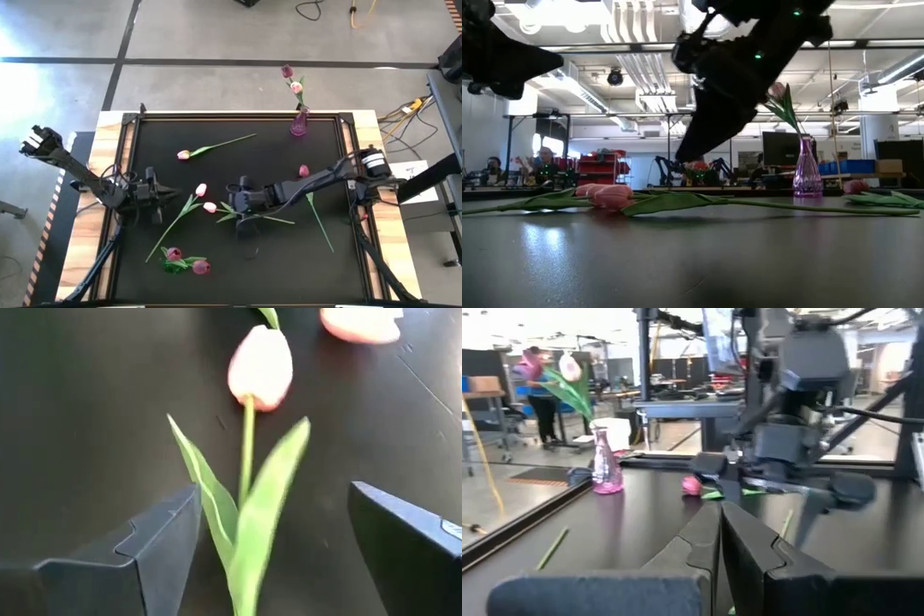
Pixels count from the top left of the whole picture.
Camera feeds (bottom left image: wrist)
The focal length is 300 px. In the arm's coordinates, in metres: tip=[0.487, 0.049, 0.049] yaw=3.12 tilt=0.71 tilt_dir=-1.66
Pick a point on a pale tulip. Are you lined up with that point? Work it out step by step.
Pale tulip: at (260, 367)
Spot straight below the gripper: (271, 511)
Offset right in the picture: about -0.006 m
Offset up in the picture: about 0.076 m
Picture right, in the arm's axes = (cos(yaw), sin(yaw)) = (cos(3.12), sin(3.12)) = (-1.000, 0.022)
Picture up, in the arm's axes = (-sin(yaw), cos(yaw)) = (-0.022, -1.000)
Move = offset right * picture right + offset up * picture up = -0.006 * (-1.000, 0.022) + 0.076 * (-0.022, -1.000) = (0.004, -0.076) m
Target = tip + move = (0.487, 0.049) + (0.004, -0.076) = (0.491, -0.027) m
Length of the move = sqrt(0.004^2 + (-0.076)^2) = 0.076 m
Lined up (within 0.02 m)? 0.076 >= 0.02, so no
